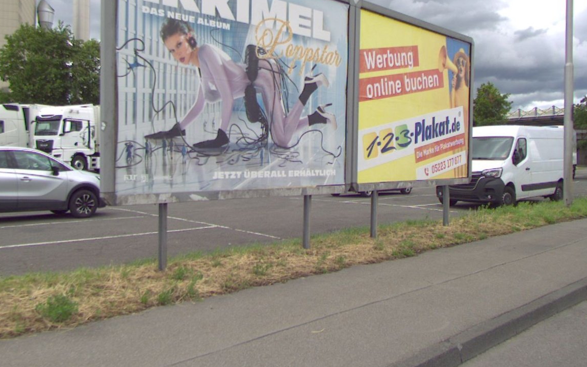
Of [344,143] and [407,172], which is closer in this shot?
[344,143]

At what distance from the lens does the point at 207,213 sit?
40.9ft

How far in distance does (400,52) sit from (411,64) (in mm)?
350

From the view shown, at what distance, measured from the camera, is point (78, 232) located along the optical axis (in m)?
8.97

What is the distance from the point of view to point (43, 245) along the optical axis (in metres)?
7.59

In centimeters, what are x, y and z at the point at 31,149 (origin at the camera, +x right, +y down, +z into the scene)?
(-571, -69, 1058)

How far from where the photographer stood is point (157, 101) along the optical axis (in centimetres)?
528

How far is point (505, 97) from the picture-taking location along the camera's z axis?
7765 centimetres

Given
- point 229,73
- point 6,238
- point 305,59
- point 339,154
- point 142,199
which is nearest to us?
point 142,199

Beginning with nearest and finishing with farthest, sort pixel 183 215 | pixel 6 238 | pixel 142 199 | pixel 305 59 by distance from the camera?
pixel 142 199
pixel 305 59
pixel 6 238
pixel 183 215

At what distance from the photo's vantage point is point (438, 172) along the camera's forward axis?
371 inches

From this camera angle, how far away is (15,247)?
732 cm

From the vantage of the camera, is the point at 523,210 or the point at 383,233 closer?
the point at 383,233

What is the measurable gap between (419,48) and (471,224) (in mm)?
3309

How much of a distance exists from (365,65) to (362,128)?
92 centimetres

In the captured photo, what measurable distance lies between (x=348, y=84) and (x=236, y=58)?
2022mm

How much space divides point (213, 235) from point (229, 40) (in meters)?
4.07

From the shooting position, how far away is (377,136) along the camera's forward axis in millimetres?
8013

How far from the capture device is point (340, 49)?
7.23 metres

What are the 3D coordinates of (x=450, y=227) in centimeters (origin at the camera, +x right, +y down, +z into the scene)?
(278, 75, 934)

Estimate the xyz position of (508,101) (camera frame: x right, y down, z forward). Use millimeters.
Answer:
(32001, -11883, 78171)

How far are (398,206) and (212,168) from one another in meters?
9.80

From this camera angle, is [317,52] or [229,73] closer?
[229,73]
